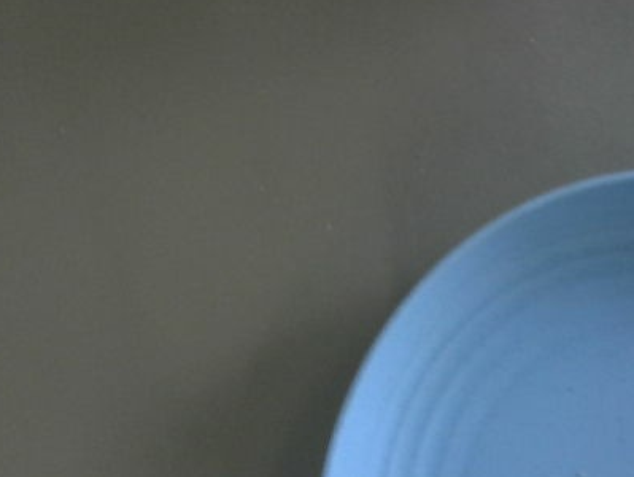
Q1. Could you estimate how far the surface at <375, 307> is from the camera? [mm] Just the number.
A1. 243

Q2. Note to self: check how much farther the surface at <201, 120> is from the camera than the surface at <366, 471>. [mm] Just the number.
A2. 34

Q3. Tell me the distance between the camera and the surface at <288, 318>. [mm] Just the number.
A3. 241

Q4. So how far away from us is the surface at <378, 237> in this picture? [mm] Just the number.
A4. 246

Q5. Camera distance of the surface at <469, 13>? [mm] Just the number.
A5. 257

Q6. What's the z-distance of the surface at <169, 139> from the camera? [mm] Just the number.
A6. 248

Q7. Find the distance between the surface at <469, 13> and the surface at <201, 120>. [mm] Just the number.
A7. 99

